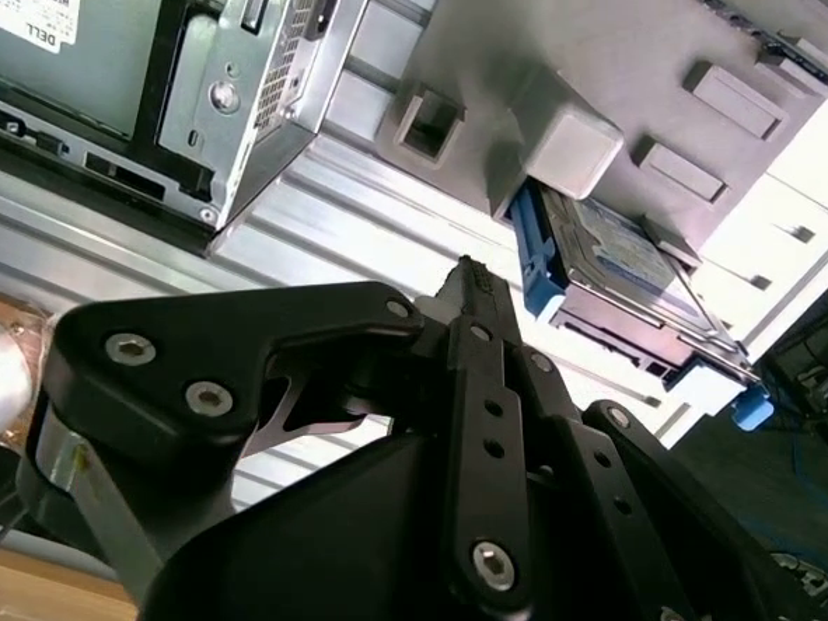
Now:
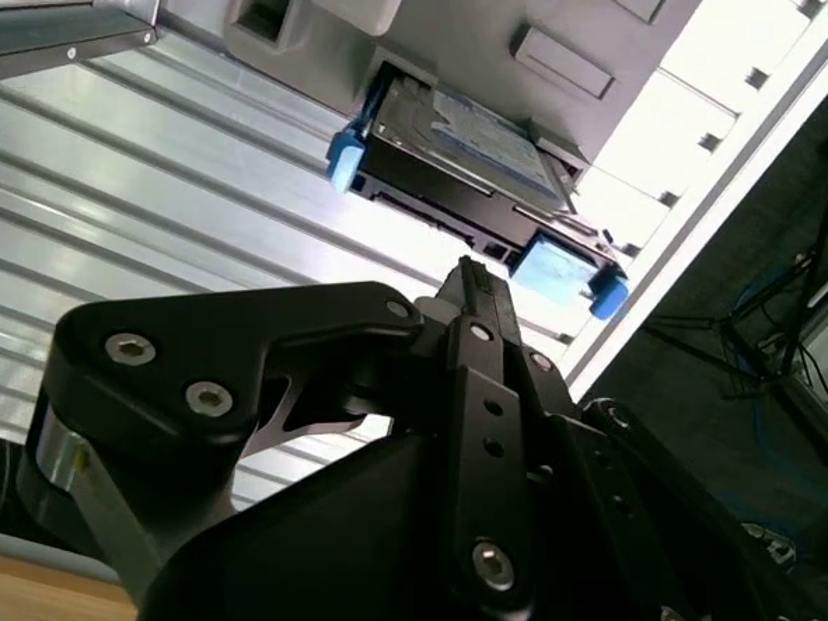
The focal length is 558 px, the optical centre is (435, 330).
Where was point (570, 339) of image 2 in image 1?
[658, 403]
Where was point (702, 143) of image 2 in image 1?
[795, 234]
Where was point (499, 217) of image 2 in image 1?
[663, 343]
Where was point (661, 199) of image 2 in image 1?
[753, 282]
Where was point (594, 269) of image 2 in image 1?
[741, 387]
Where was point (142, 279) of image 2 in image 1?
hidden
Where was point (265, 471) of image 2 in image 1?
hidden
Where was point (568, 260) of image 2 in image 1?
[720, 379]
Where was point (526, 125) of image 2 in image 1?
[640, 221]
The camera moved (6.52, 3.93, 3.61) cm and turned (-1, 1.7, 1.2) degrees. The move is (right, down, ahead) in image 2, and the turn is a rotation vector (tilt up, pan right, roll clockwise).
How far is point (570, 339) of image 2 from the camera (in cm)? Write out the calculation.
Same point in image 1: (658, 403)
Lens distortion: small
With the camera's turn undone = (658, 403) rotated by (1, -1.7, -1.2) degrees = (640, 388)
Disparity in x = 640 − 570 = 70 px
Pixels from centre = 640 − 435 = 205 px
Depth = (focal length × move right − pixels from centre × move ahead) / disparity = (558 × 6.52 − 205 × 3.61) / 70 = (3638.16 − 740.05) / 70 = 2898.11 / 70 = 41.4 cm
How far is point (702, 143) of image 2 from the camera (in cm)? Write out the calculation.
Same point in image 1: (795, 234)
Lens distortion: small
With the camera's turn undone = (795, 234) rotated by (1, -1.7, -1.2) degrees = (771, 219)
Disparity in y = 219 − 143 = 76 px
Pixels from centre = 219 − 330 = -111 px
Depth = (focal length × move down − pixels from centre × move ahead) / disparity = (558 × 3.93 − (-111) × 3.61) / 76 = (2192.94 − (-400.71)) / 76 = 2593.65 / 76 = 34.1 cm
